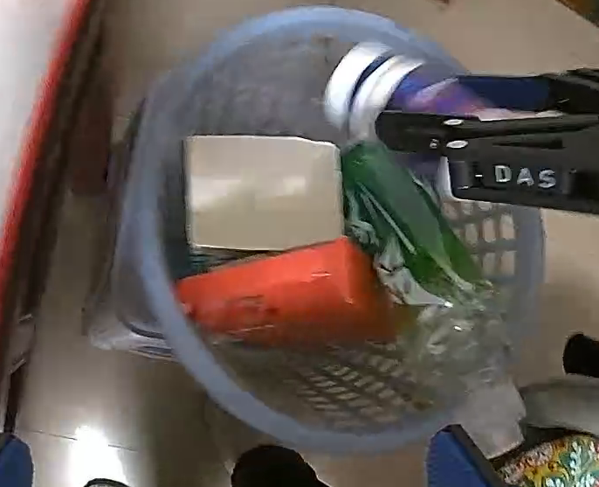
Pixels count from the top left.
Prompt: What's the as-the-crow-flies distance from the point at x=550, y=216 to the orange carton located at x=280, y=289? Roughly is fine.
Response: The distance separating the point at x=550, y=216 and the orange carton located at x=280, y=289 is roughly 1153 millimeters.

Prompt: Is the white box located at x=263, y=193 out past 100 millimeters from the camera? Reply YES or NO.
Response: YES

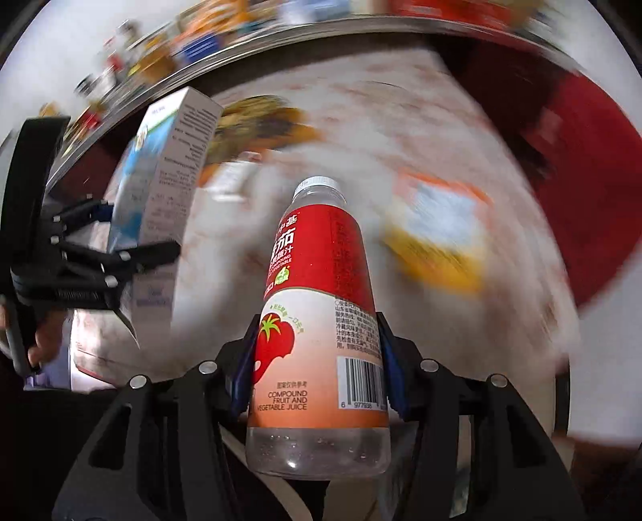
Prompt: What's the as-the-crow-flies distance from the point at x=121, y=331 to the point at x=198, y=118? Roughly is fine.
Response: The distance separating the point at x=121, y=331 and the point at x=198, y=118 is roughly 413 millimeters.

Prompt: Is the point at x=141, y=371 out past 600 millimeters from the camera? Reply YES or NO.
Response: NO

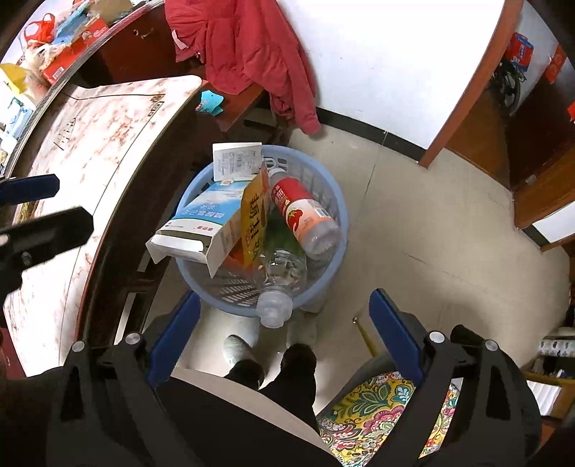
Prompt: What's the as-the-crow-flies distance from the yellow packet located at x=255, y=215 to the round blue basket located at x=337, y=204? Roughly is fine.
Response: The distance separating the yellow packet located at x=255, y=215 and the round blue basket located at x=337, y=204 is roughly 117 millimeters.

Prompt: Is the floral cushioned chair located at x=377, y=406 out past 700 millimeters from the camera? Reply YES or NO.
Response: NO

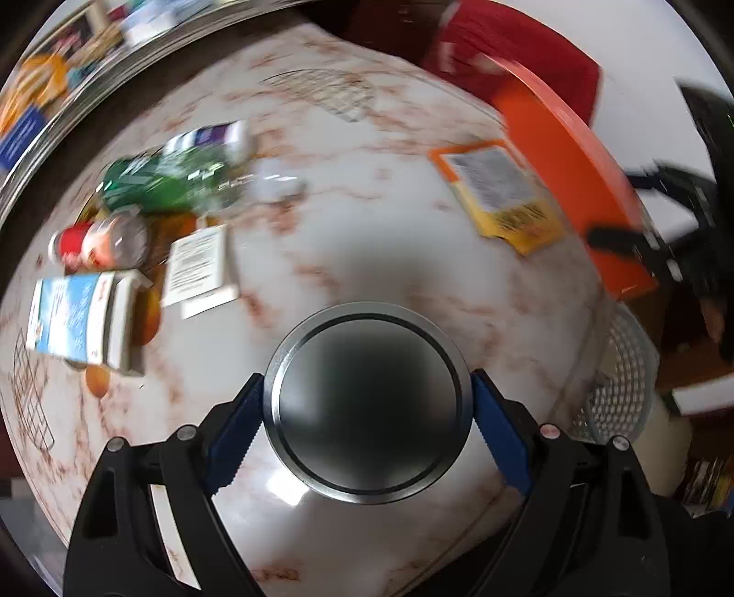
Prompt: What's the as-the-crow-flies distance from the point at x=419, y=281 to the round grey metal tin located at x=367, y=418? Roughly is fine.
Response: The distance separating the point at x=419, y=281 and the round grey metal tin located at x=367, y=418 is roughly 163 millimeters.

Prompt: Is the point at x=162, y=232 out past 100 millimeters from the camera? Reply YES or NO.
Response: YES

